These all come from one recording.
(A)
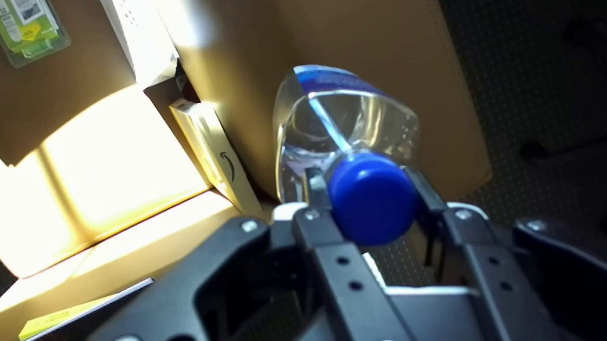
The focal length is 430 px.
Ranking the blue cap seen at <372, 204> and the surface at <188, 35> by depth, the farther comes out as the surface at <188, 35>.
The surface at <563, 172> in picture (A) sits 127 cm from the camera.
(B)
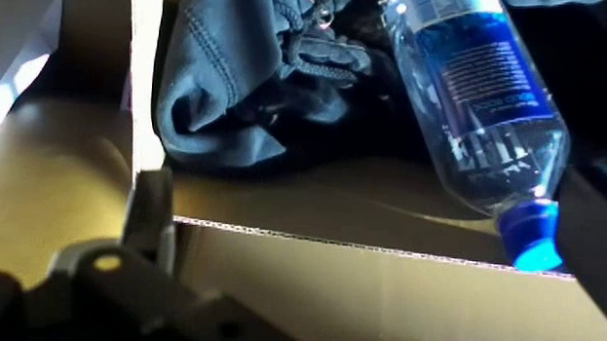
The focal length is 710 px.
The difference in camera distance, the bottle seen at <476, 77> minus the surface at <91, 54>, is -21 cm.
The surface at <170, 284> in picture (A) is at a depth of 10 cm.
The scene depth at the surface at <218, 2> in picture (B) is 36 cm.
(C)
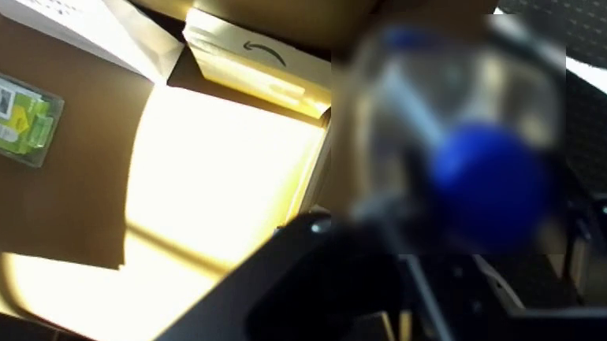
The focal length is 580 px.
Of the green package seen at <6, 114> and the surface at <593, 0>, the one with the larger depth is the surface at <593, 0>.
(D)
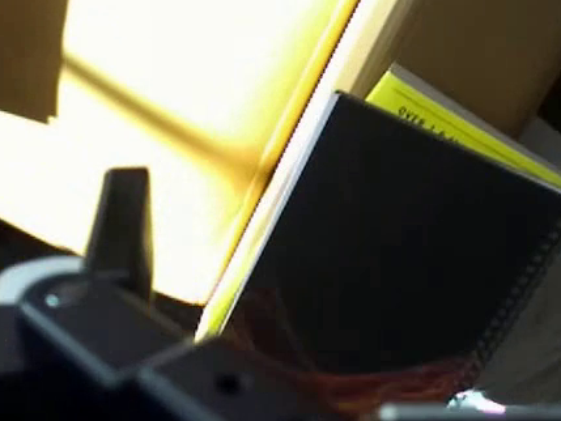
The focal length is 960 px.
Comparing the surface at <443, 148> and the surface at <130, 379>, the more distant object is the surface at <443, 148>.
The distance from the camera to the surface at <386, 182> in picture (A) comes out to 15 cm.
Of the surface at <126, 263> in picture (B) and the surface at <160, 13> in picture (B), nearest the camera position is the surface at <126, 263> in picture (B).
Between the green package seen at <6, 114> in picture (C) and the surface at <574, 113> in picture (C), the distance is 101 cm.
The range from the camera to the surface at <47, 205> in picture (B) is 41 cm.
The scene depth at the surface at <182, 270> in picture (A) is 11 cm.
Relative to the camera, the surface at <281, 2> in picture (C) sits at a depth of 50 cm.
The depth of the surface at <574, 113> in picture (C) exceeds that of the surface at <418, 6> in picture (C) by 66 cm.
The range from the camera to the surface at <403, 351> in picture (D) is 60 cm.
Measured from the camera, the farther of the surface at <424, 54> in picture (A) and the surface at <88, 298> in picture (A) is the surface at <88, 298> in picture (A).
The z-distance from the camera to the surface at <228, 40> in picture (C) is 56 cm.
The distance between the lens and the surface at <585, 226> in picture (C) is 12 cm.
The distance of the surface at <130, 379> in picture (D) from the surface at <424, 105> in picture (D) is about 46 cm.
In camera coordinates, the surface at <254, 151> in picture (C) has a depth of 80 cm.
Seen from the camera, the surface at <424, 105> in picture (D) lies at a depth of 54 cm.
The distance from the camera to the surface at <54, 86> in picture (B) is 57 cm.
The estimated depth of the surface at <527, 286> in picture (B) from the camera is 42 cm.
